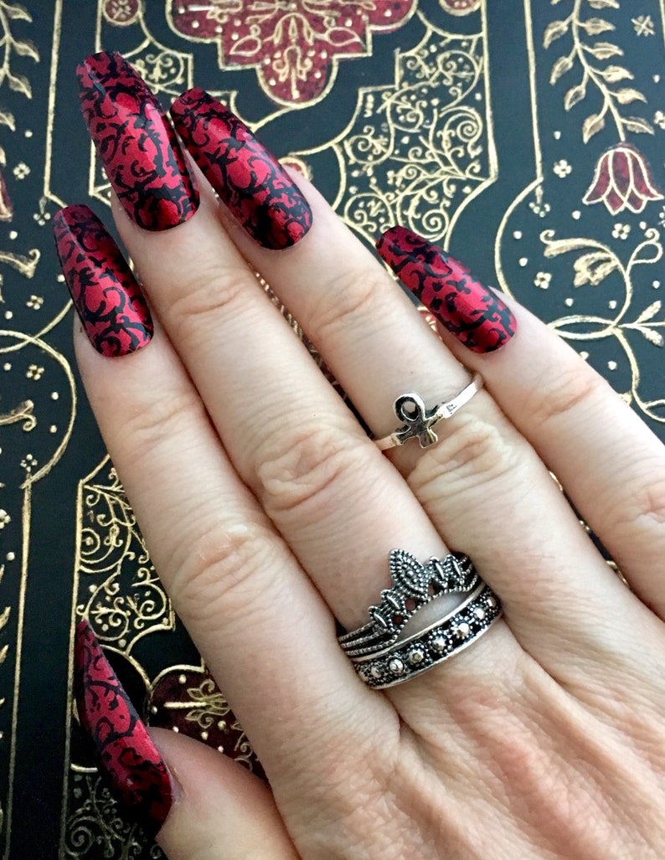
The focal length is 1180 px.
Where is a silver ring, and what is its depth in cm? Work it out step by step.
Location: (428, 632)
Endpoints: (355, 668), (477, 574)
Size in pixels = sqrt((477 - 355)**2 + (668 - 574)**2) = 154 px
Real size ~ 1.8 cm
Distance from the camera = focal length * real size / size in pixels = 1180 * 1.8 / 154 = 13.8 cm
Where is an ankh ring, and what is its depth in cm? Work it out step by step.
Location: (425, 416)
Endpoints: (375, 444), (481, 383)
Size in pixels = sqrt((481 - 375)**2 + (444 - 383)**2) = 122 px
Real size ~ 1.5 cm
Distance from the camera = focal length * real size / size in pixels = 1180 * 1.5 / 122 = 14.5 cm
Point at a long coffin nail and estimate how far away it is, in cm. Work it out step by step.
Location: (119, 736)
Endpoints: (77, 625), (158, 829)
Size in pixels = sqrt((158 - 77)**2 + (829 - 625)**2) = 219 px
Real size ~ 2.7 cm
Distance from the camera = focal length * real size / size in pixels = 1180 * 2.7 / 219 = 14.5 cm
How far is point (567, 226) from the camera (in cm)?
17.2
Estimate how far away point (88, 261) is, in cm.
14.8
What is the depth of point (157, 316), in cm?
15.6
